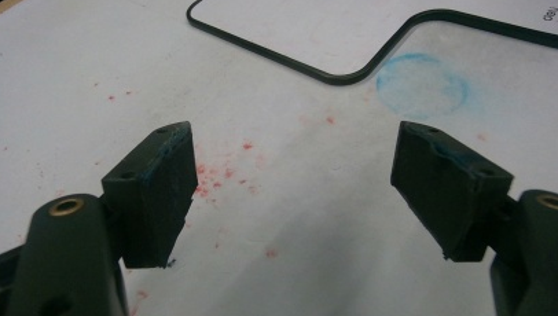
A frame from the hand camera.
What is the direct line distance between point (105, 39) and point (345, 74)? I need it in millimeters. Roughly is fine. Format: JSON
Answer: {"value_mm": 202}
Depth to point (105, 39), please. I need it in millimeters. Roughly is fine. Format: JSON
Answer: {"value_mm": 244}
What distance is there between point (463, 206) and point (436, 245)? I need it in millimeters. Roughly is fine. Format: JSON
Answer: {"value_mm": 48}
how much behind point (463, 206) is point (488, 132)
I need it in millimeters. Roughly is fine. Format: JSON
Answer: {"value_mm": 63}
